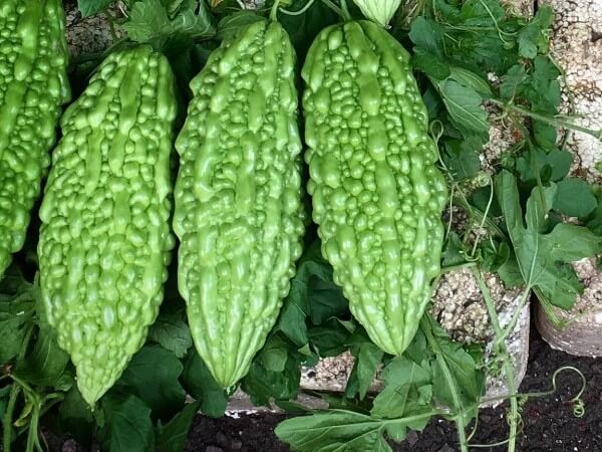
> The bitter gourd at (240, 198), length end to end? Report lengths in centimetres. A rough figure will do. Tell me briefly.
I'd guess 21 cm.
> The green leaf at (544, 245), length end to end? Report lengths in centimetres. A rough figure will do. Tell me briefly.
I'd guess 9 cm.
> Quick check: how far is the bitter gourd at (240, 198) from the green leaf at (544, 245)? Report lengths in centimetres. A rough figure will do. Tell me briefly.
About 20 cm, straight-line.
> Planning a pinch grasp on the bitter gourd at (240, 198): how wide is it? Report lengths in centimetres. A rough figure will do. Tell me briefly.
Close to 7 cm.
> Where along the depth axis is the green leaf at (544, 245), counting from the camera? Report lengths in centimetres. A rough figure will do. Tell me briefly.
Looks like 71 cm.
